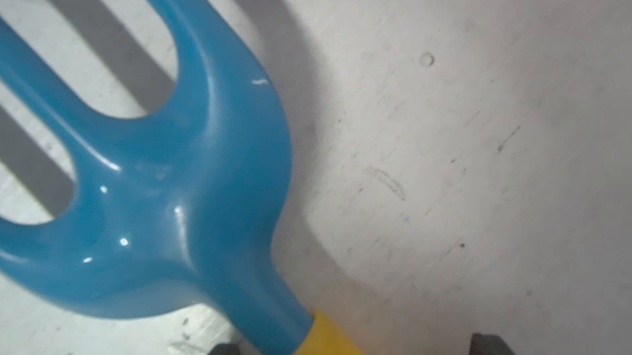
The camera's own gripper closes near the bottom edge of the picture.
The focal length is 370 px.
Prompt: Is the gap between the fingertips and the rake at <147, 170> smaller than 1.1 inches? Answer yes or no.
Response: No.

